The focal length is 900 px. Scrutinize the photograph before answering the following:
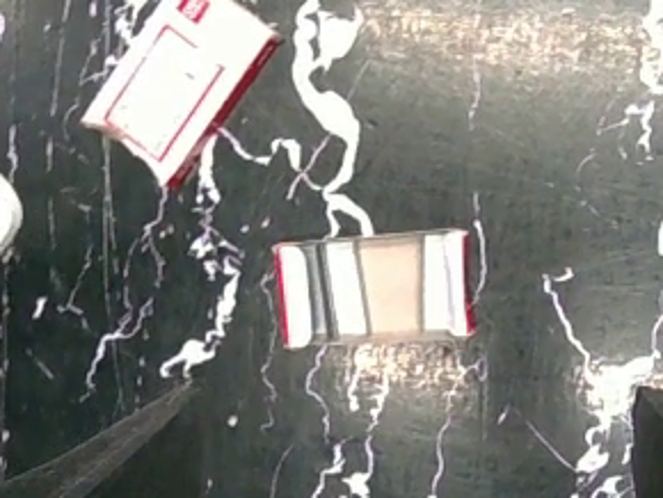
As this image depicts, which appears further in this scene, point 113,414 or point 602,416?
point 113,414

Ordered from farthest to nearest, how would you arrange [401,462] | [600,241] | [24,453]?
1. [24,453]
2. [401,462]
3. [600,241]

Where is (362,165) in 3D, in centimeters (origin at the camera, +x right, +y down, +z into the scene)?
(1.2, -3.0, 33.0)

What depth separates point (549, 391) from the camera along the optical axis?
0.325 m

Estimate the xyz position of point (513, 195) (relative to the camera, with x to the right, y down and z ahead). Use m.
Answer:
(0.066, -0.019, 0.321)

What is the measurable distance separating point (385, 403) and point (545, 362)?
0.204 feet

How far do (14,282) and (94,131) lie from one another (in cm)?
6.7

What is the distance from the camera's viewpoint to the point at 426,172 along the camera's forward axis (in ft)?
1.069

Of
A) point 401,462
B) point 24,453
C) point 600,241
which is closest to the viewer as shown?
point 600,241

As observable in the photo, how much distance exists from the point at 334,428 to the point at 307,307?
50 millimetres

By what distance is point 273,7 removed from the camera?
331 mm

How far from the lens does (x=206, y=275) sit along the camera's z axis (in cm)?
34.5

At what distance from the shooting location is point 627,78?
30.9 cm

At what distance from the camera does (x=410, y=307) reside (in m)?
0.327

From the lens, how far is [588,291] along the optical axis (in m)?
0.319

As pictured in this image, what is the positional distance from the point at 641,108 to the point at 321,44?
0.116 meters

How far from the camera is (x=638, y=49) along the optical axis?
30.8cm

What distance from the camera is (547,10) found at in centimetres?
31.3

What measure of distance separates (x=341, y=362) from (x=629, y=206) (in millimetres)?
120

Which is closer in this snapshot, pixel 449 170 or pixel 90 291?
pixel 449 170

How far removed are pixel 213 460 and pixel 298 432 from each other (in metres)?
0.036

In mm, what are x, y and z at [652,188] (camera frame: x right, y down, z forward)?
(115, -22, 311)

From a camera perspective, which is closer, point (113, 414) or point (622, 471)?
point (622, 471)
